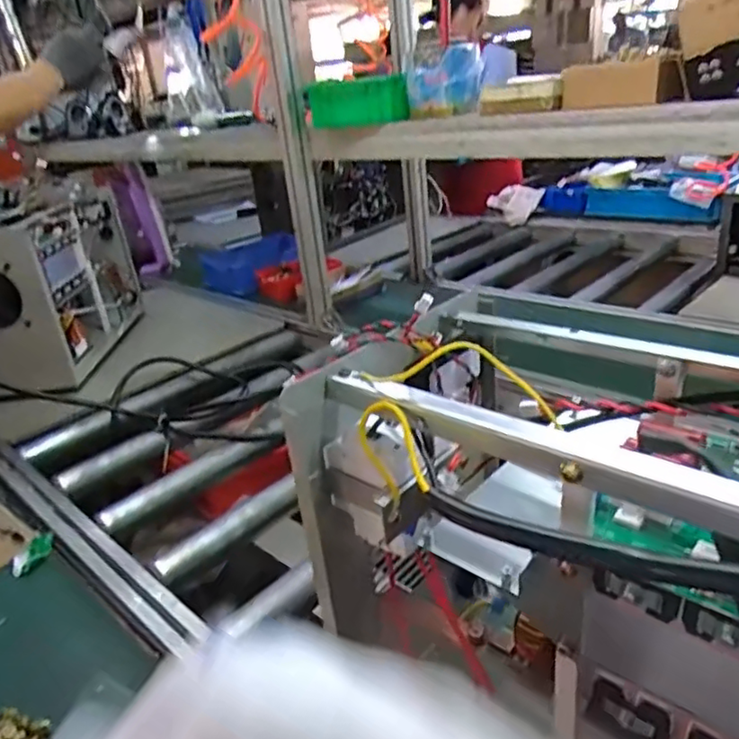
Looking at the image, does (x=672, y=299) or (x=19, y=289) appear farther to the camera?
(x=672, y=299)

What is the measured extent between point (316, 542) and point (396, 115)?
910 millimetres

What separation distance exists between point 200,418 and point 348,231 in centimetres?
143.7

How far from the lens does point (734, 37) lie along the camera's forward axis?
2.230 feet

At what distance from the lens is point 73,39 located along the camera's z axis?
1.278 meters

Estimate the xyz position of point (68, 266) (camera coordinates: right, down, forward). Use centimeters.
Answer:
(-63.3, -21.7, 130.0)

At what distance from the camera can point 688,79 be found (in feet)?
2.371

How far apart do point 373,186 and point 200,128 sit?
72.6 cm

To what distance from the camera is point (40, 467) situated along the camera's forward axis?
106.9cm

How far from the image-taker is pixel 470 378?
0.461 m

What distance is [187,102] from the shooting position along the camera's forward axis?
7.828 ft

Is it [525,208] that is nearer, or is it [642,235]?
[642,235]

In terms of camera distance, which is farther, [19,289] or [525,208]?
[525,208]

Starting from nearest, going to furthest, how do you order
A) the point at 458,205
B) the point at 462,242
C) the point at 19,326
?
the point at 19,326, the point at 462,242, the point at 458,205

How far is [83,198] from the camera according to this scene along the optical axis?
145.2cm

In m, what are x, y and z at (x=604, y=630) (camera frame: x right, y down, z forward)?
(0.248, 0.275, 0.650)

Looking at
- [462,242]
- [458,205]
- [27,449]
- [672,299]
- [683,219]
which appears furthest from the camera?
[458,205]

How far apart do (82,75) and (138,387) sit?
737 mm

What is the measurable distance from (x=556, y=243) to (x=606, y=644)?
1495 mm

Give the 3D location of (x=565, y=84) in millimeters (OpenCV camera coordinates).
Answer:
(275, -401, 868)

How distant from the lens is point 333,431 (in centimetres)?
38.3

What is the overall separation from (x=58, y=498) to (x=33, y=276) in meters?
0.438

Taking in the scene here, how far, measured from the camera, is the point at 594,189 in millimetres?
2019
